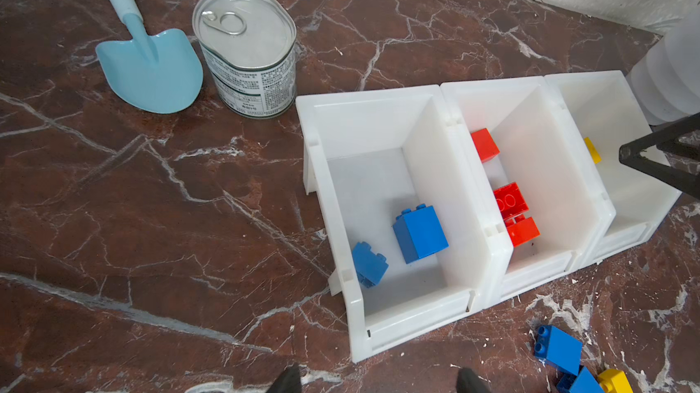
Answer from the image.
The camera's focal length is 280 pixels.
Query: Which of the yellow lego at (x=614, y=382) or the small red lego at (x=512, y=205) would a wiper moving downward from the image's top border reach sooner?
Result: the small red lego
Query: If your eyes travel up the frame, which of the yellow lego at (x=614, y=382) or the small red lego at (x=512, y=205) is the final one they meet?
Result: the small red lego
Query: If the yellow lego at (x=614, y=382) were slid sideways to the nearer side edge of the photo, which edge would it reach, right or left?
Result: right
